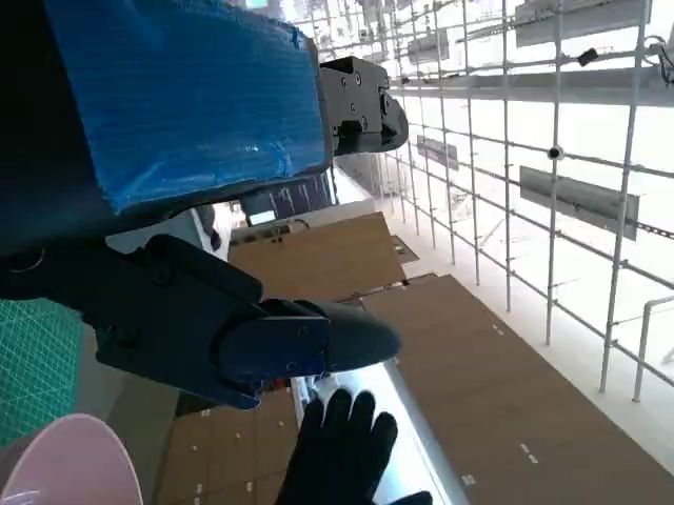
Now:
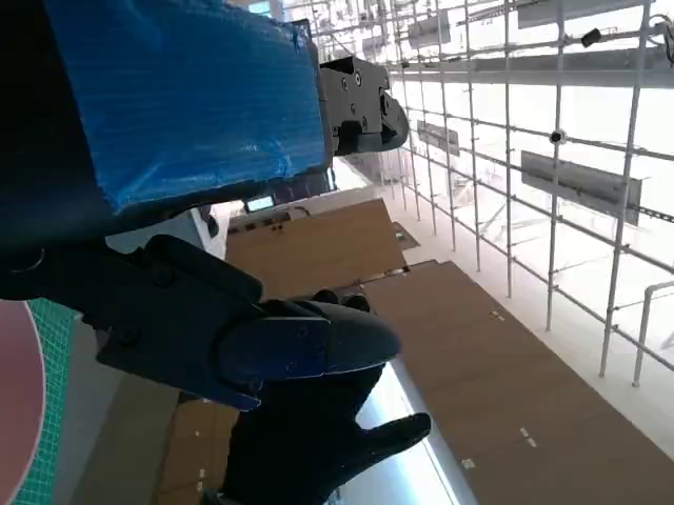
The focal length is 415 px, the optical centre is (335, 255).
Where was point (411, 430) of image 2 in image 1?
moved
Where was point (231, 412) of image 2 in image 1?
[229, 426]
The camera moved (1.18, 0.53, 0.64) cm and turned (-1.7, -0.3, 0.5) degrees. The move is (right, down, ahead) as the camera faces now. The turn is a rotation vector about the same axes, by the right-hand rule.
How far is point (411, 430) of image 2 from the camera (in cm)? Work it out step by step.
Same point in image 1: it moved, so can't triangulate
Depth ≈ 28.3 cm
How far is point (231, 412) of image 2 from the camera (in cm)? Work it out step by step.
Same point in image 1: (229, 426)
Lens distortion: small
With the camera's turn undone = (229, 426) rotated by (1.7, 0.3, -0.5) degrees = (234, 412)
Shift in x = 234 − 231 = 3 px, too small to triangulate
Depth ≈ 206.7 cm
